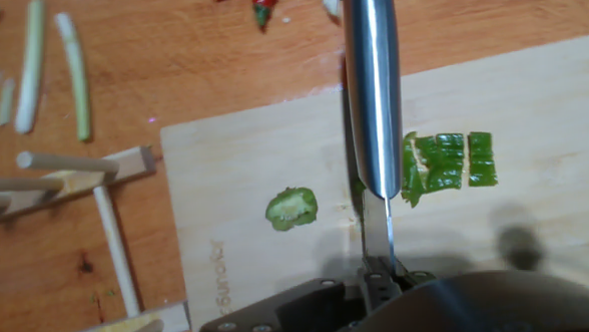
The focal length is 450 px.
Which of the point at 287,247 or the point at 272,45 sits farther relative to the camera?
the point at 272,45

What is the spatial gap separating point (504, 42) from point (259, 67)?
0.580 ft

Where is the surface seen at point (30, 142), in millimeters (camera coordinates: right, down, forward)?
(-202, -18, 353)

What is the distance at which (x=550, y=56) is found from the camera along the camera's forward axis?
30.8 centimetres

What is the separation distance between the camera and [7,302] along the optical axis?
348 millimetres

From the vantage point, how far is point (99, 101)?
34.9 centimetres

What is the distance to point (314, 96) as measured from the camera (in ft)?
1.040

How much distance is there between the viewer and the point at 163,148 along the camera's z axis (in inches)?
12.78

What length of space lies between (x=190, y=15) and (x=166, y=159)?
11.2cm

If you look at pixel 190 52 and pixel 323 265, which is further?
pixel 190 52

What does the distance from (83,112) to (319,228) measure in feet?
0.639

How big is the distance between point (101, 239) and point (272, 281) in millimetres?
135

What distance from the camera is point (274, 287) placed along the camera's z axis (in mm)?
311

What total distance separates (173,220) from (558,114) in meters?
0.279

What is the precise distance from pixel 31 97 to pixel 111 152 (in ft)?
0.243

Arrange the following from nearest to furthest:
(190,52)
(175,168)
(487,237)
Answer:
1. (487,237)
2. (175,168)
3. (190,52)

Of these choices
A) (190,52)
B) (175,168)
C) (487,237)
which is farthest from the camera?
(190,52)

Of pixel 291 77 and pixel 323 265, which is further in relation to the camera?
pixel 291 77

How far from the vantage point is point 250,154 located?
0.318m

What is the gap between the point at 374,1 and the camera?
18.2 centimetres

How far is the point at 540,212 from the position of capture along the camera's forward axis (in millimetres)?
295

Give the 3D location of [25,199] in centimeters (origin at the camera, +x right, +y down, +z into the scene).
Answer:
(-19.3, 2.4, 33.1)

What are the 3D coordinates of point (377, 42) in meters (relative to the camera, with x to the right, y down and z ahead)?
(0.033, -0.050, 0.182)
